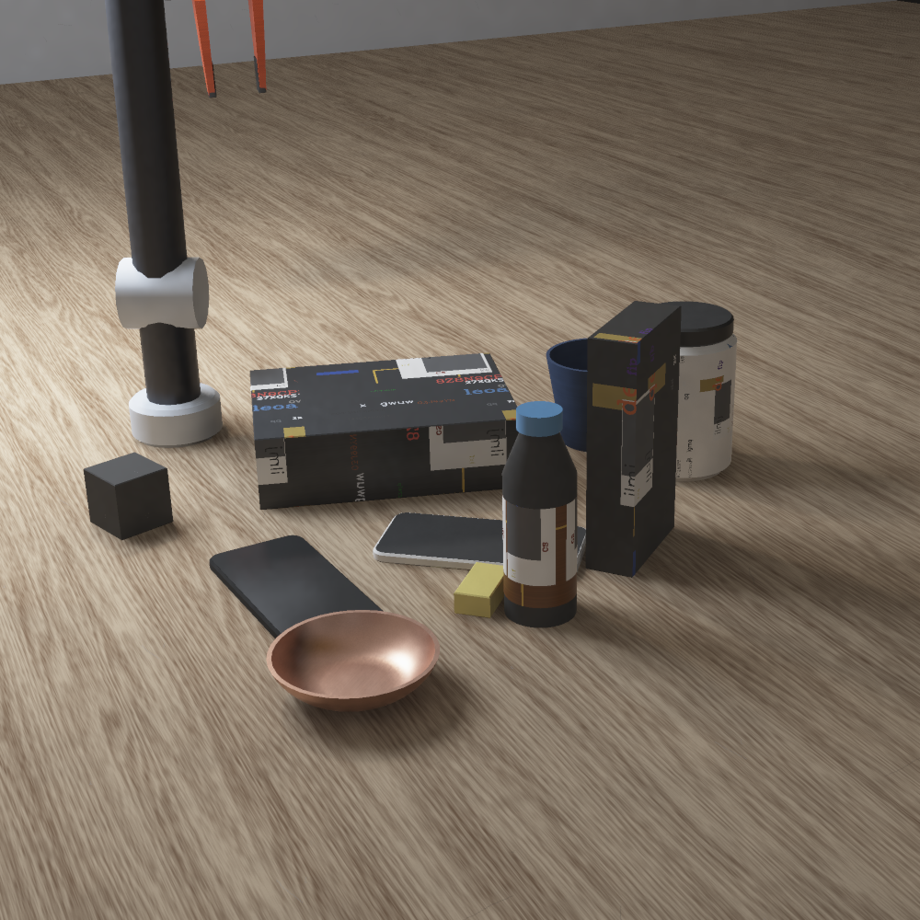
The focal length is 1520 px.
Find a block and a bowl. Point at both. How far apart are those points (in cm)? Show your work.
Block: pixel (128, 495), depth ~ 114.6 cm
Bowl: pixel (353, 659), depth ~ 97.5 cm
Offset in the image plane ~ 20.9 cm
Depth offset = 114.6 - 97.5 = 17.1 cm
Distance = sqrt(offset in the image plane**2 + depth offset**2) = sqrt(20.9**2 + 17.1**2) = 27.0 cm
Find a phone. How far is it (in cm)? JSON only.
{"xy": [286, 582], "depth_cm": 106.6}
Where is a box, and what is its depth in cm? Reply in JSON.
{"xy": [380, 430], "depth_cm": 118.6}
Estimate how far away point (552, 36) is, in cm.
363.2
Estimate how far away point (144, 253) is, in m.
1.268
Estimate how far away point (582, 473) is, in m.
1.248
